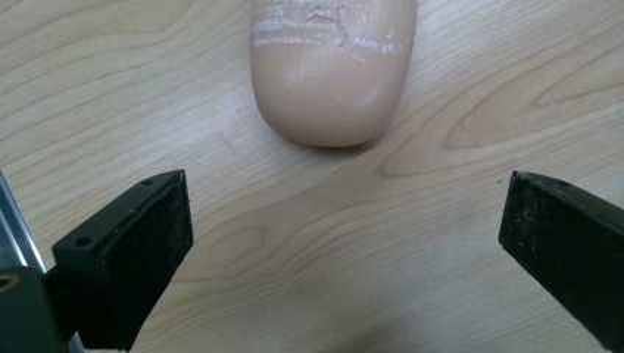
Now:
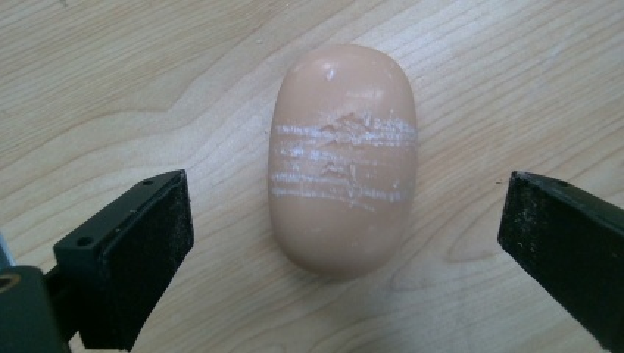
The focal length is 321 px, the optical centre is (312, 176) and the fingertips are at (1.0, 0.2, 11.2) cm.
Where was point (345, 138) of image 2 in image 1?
out of view
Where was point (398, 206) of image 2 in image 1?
[391, 59]
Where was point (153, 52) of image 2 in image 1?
out of view
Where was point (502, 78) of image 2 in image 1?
out of view
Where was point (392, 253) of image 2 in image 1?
[383, 132]
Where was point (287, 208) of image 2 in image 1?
[268, 58]
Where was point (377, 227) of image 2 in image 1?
[367, 80]
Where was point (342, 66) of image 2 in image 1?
out of view
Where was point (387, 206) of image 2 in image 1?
[379, 58]
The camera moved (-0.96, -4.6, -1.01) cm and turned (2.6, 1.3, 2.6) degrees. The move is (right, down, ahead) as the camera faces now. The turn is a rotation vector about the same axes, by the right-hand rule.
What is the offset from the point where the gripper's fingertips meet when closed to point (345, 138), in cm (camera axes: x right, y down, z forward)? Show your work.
Same point in image 1: out of view, so can't triangulate
Estimated depth ≈ 11.7 cm
Right of the camera = (x - centre x) × depth / focal length = (345 - 312) × 11.7 / 321 = 1.2 cm
Down from the camera = (y - centre y) × depth / focal length = (138 - 176) × 11.7 / 321 = -1.4 cm
From the fingertips = (right, down, depth) - fingertips = (1.2, -1.4, 11.7) - (1.0, 0.2, 11.2) = (0.2, -1.6, 0.5) cm
Between the fingers? maybe
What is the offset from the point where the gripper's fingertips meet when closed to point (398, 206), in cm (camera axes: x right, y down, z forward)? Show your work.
Same point in image 1: (391, 59)
Lens distortion: small
With the camera's turn undone = (391, 59) rotated by (-2.6, -1.3, -2.6) degrees = (377, 73)
Parallax in y = 73 - 206 = -133 px
Pixels from centre = 73 - 176 = -103 px
Depth = (focal length × move down - pixels from centre × move ahead) / parallax = (321 × (-4.6) - (-103) × (-1.01)) / (-133) = (-1476.6 - 104.03) / (-133) = -1580.63 / (-133) = 11.9 cm
Right of the camera = (x - centre x) × depth / focal length = (398 - 312) × 11.9 / 321 = 3.2 cm
Down from the camera = (y - centre y) × depth / focal length = (206 - 176) × 11.9 / 321 = 1.1 cm
From the fingertips = (right, down, depth) - fingertips = (3.2, 1.1, 11.9) - (1.0, 0.2, 11.2) = (2.2, 0.9, 0.7) cm
Between the fingers? maybe
